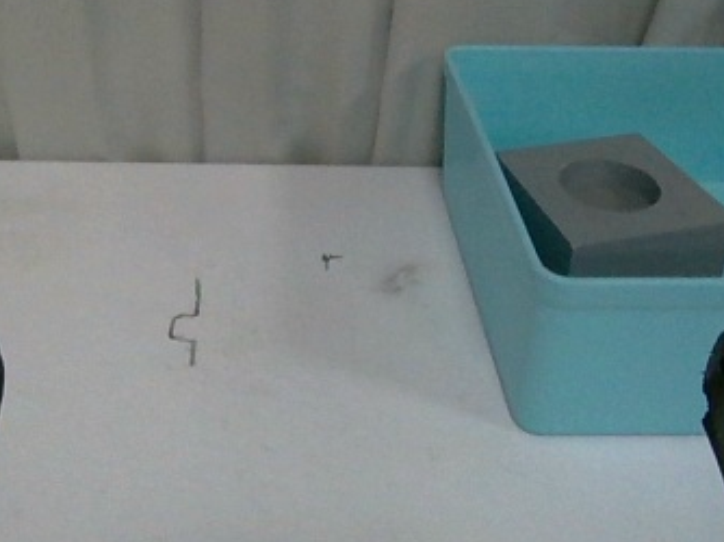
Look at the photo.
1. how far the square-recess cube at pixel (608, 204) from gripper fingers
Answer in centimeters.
approx 39.6 cm
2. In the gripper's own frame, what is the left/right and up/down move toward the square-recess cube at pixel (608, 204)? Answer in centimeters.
right 17.7 cm, then down 18.0 cm
